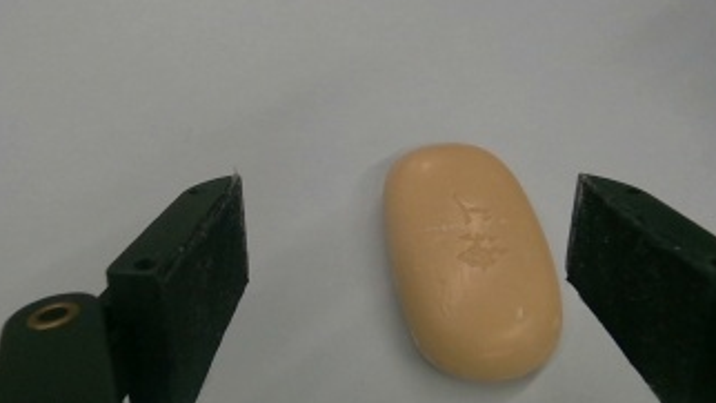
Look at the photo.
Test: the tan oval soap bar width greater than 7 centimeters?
no
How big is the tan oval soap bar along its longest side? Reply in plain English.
8.7 centimeters, roughly.
